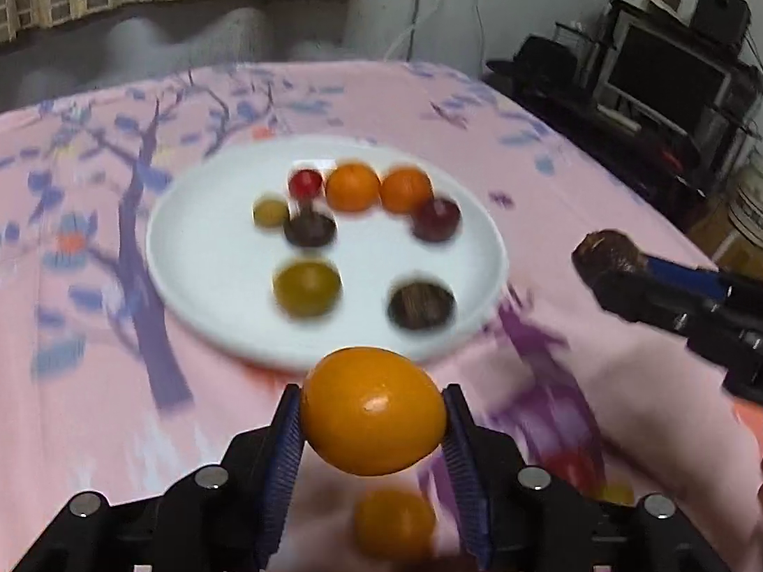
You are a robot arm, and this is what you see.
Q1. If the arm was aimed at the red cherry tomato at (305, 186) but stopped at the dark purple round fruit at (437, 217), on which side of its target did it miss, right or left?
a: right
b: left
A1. a: right

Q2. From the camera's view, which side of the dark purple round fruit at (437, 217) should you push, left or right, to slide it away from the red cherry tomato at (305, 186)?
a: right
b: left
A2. b: left

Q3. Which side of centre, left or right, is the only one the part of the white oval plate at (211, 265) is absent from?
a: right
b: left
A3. a: right

